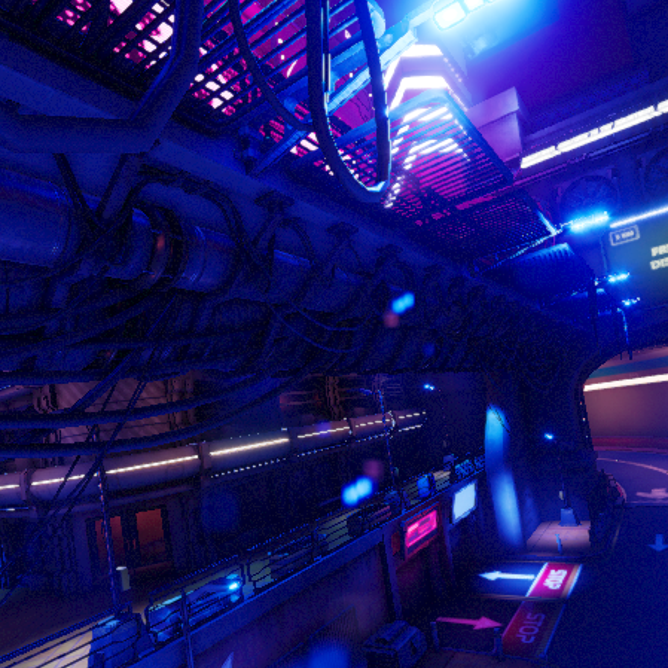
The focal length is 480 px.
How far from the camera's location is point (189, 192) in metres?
6.22

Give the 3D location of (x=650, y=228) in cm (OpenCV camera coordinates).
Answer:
(1911, -629, 2754)

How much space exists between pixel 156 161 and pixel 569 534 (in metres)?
29.7

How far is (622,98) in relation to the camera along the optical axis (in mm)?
32548

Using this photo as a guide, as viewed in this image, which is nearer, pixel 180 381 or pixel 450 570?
pixel 180 381

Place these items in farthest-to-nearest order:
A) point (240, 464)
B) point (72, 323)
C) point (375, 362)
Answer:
point (240, 464)
point (375, 362)
point (72, 323)

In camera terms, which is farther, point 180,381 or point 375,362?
point 180,381

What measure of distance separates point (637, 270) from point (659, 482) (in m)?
19.5

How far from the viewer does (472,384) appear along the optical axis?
3333 centimetres

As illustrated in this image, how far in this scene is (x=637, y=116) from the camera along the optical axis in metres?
29.7

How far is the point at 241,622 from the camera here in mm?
12026

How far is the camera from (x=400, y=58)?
37.7 metres

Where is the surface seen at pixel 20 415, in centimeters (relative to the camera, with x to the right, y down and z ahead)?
(-314, 87, 513)

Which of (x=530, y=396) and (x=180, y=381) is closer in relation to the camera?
(x=180, y=381)

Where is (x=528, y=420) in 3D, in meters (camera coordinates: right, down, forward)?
(13.67, 6.07, 31.51)

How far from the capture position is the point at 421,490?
23.7 meters

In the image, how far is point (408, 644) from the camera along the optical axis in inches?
598

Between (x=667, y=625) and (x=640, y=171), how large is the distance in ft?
89.7

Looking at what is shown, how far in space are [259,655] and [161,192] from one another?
12258mm

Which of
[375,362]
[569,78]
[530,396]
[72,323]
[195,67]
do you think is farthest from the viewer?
[569,78]

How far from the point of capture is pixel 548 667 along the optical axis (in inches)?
546

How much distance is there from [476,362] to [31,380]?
13746 mm

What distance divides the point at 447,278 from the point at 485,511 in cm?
2060
